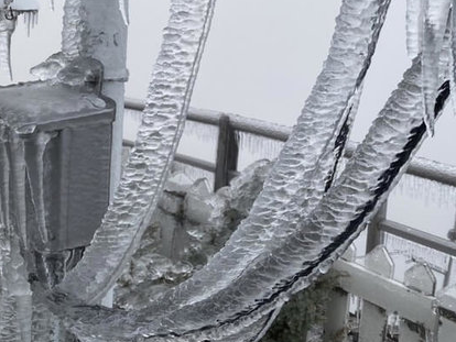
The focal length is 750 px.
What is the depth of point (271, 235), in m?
1.47
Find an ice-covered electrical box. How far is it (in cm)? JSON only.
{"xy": [53, 158], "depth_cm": 175.5}
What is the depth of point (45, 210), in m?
1.77
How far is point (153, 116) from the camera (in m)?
1.65
